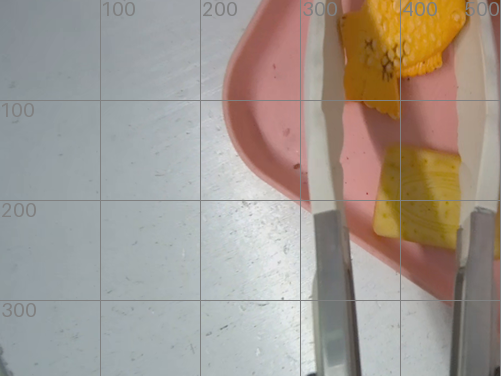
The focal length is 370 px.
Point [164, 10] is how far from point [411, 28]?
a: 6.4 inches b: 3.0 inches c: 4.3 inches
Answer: c
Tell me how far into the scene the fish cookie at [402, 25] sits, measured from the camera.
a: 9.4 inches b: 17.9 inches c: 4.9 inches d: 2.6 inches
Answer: c
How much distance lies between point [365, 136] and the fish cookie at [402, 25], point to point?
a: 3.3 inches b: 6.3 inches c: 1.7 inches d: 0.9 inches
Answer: c
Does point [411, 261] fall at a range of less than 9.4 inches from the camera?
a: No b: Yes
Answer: b
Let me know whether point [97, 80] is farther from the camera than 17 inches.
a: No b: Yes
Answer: a
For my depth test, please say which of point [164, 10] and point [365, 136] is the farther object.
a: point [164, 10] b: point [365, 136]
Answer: a
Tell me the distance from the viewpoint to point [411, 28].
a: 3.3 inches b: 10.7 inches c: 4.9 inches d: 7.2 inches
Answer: c
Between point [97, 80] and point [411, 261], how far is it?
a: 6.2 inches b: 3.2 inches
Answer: a
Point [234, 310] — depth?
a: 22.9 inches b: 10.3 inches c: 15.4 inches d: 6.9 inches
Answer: d
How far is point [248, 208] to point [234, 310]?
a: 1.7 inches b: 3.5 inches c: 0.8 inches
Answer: a
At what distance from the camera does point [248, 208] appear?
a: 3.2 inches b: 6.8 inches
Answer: b
